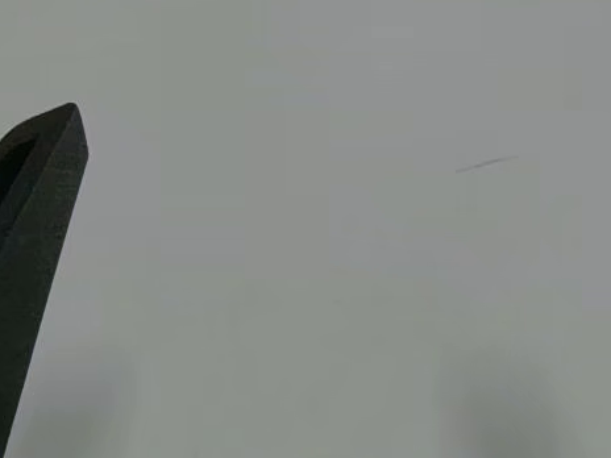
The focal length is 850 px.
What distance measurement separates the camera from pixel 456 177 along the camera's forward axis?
0.930 feet

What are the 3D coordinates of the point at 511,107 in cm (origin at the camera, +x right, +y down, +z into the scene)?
(7.6, -4.5, 30.8)

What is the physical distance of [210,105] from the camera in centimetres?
30.6

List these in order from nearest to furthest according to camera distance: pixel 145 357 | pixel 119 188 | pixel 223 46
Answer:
pixel 145 357 → pixel 119 188 → pixel 223 46

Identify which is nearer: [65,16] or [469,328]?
[469,328]

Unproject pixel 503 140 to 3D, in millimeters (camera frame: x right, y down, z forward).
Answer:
(70, -32, 296)

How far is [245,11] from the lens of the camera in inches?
13.70

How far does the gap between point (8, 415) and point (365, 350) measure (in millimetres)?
139

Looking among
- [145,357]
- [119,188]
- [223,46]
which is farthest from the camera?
[223,46]

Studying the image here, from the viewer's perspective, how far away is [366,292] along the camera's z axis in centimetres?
25.0

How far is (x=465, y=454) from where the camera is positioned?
21.7 cm

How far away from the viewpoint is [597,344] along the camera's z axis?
239 mm

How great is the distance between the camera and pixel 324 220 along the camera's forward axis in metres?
0.269

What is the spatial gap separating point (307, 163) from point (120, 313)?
82mm

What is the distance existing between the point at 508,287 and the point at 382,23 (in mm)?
141

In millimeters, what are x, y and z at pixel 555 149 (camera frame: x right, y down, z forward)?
(87, -28, 293)

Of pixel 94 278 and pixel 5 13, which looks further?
pixel 5 13

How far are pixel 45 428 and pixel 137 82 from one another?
0.463ft

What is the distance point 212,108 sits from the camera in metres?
0.305

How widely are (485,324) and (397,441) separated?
45 mm

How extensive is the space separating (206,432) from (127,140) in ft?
0.380

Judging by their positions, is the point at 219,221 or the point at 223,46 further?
the point at 223,46

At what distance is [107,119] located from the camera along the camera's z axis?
0.987ft
